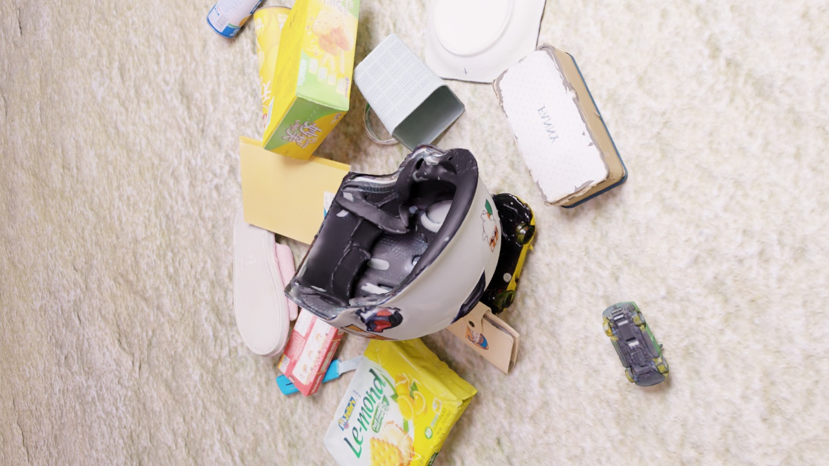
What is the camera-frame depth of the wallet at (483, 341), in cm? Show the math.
Edge pixels: (452, 324), (512, 370)
Actual size parallel to the image plane ≈ 9.3 cm
Size in the image = √((512 − 452)² + (370 − 324)²) = 76 px
Focal length ≈ 590 px
Depth = focal length × actual size ÷ size in the image = 590 × 9.3 ÷ 76 = 72.2 cm
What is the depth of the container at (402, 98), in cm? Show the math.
Edge pixels: (365, 57), (443, 133)
Actual size parallel to the image plane ≈ 13.8 cm
Size in the image = √((443 − 365)² + (133 − 57)²) = 109 px
Depth = focal length × actual size ÷ size in the image = 590 × 13.8 ÷ 109 = 74.7 cm
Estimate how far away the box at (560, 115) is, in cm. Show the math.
Edge pixels: (525, 56), (591, 198)
Actual size parallel to the image plane ≈ 17.3 cm
Size in the image = √((591 − 525)² + (198 − 56)²) = 157 px
Depth = focal length × actual size ÷ size in the image = 590 × 17.3 ÷ 157 = 65.0 cm
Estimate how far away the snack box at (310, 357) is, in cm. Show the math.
Edge pixels: (319, 319), (284, 394)
Actual size parallel to the image plane ≈ 12.7 cm
Size in the image = √((319 − 284)² + (394 − 319)²) = 83 px
Depth = focal length × actual size ÷ size in the image = 590 × 12.7 ÷ 83 = 90.3 cm
